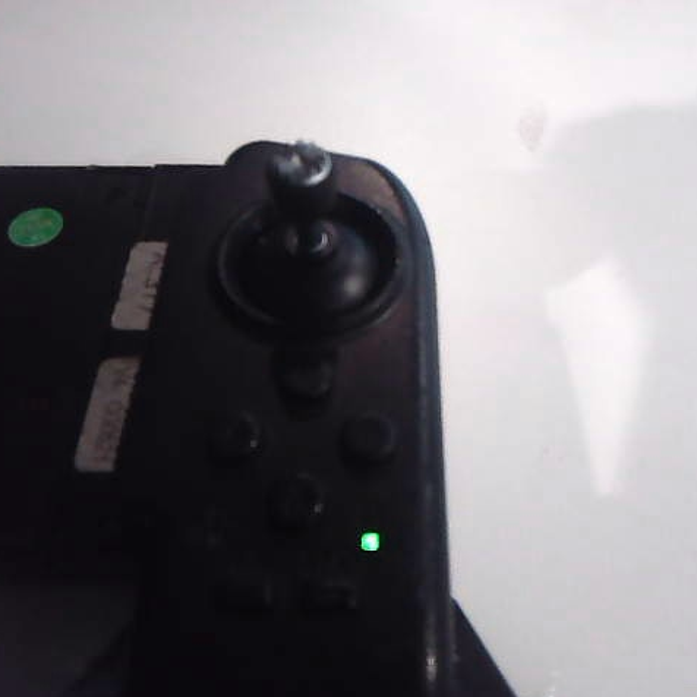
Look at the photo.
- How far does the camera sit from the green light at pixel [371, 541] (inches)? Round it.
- About 3 inches
